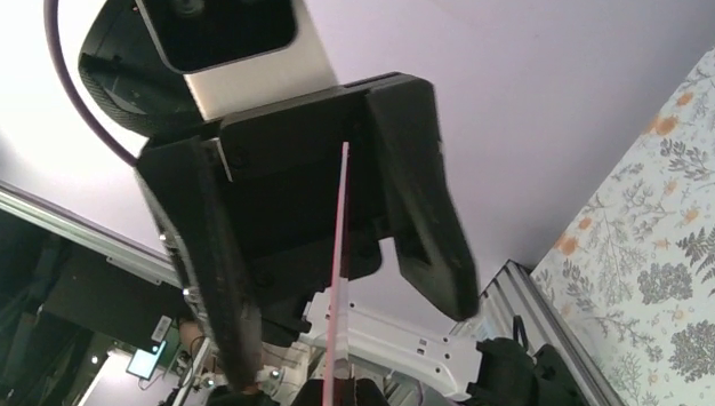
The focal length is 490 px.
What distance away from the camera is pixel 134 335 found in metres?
0.95

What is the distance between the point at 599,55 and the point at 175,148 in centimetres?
73.4

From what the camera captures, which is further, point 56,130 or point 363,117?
point 56,130

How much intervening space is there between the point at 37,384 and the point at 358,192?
519.8 centimetres

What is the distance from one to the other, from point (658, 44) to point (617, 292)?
14.55 inches

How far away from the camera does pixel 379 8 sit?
690 millimetres

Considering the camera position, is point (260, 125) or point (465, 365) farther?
point (465, 365)

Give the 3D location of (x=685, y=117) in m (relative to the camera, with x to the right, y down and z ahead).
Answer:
(0.424, -0.110, 0.653)

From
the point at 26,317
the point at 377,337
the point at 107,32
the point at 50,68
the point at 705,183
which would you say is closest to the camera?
the point at 107,32

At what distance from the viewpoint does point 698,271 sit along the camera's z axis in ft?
1.74

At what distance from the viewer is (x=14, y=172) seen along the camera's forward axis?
30.13 inches

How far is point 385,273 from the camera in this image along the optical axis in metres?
0.86

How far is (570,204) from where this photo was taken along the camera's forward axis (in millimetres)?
821

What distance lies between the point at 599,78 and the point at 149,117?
27.38 inches

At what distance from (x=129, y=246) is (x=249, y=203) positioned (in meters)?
0.74

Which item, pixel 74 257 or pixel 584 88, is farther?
pixel 74 257

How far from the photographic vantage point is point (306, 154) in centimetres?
16.5

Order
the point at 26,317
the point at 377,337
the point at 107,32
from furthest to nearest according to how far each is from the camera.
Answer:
the point at 26,317
the point at 377,337
the point at 107,32

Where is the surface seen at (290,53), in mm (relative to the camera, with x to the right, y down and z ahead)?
(-23, -51, 170)

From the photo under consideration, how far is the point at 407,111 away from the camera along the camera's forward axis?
148 mm

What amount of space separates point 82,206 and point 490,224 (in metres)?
0.68

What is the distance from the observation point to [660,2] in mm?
702

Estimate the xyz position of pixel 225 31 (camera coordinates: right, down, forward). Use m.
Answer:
(-0.040, -0.052, 0.150)
